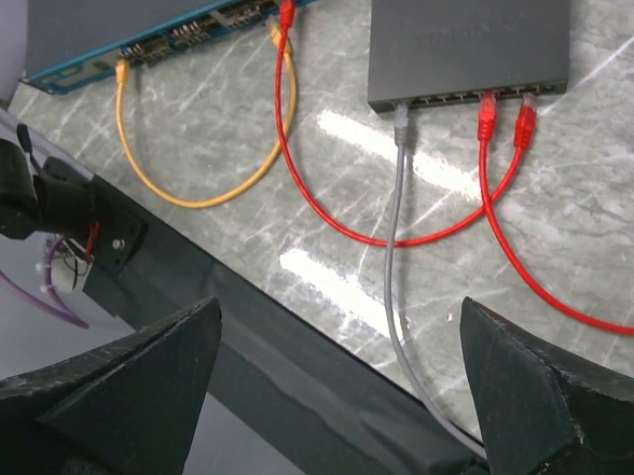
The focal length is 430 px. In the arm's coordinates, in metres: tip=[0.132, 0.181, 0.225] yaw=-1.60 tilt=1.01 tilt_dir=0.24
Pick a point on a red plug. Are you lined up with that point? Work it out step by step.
Red plug: at (525, 124)
Spot straight below the gripper: (451, 299)
Offset right in the image ≈ 0.062 m
Offset up in the image ≈ 0.136 m
Image right, in the arm's axes = (cos(yaw), sin(yaw)) = (cos(-1.60), sin(-1.60)) = (-0.029, -1.000)
Image up, in the arm's axes = (-sin(yaw), cos(yaw)) = (1.000, -0.029)
Move = offset right · image right + offset up · image up = 0.062 · (-0.029, -1.000) + 0.136 · (1.000, -0.029) = (0.134, -0.066) m
Goal = tip + move = (0.132, 0.181) + (0.134, -0.066) = (0.266, 0.115) m
Distance to move = √(0.134² + (-0.066)²) = 0.149 m
Lined up (within 0.02 m)? 0.149 ≥ 0.02, so no
